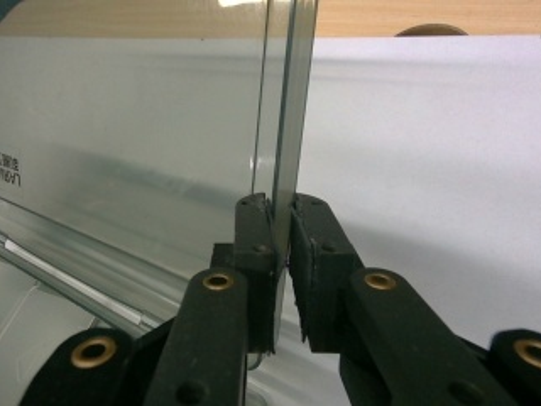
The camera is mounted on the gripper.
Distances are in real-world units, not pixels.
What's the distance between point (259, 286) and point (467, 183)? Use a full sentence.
Measured point to point, point (259, 286) and point (467, 183) are 114 mm apart.
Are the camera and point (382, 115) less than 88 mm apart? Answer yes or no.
no
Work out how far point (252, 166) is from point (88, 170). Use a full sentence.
Point (252, 166) and point (88, 170) are 90 mm apart.
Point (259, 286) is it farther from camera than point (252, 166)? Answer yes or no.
no
